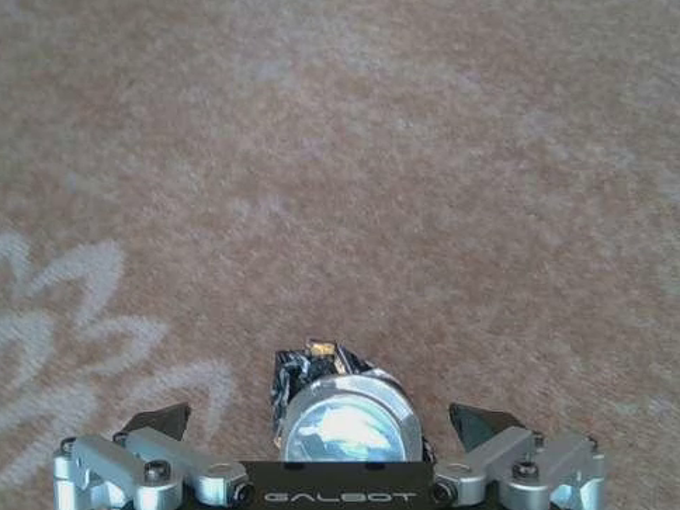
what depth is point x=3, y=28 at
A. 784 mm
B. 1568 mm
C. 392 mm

C

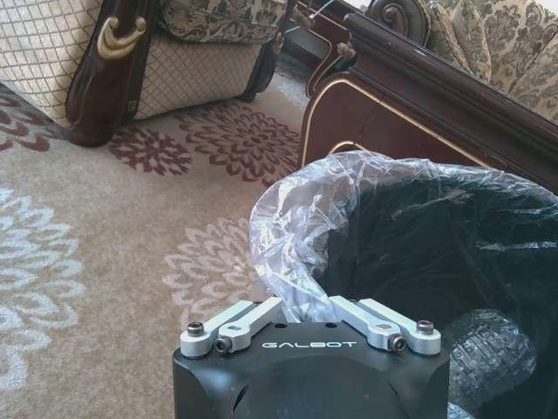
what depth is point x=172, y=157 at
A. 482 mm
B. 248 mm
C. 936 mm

C

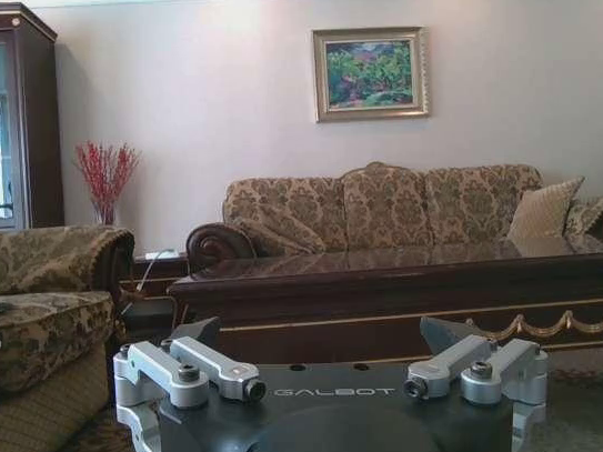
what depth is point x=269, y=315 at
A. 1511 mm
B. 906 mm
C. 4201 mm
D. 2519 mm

B

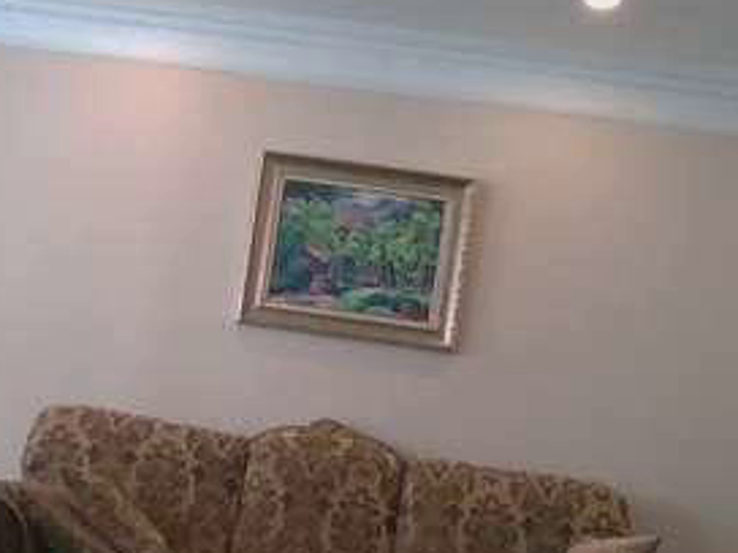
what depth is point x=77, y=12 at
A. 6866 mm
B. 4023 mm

B

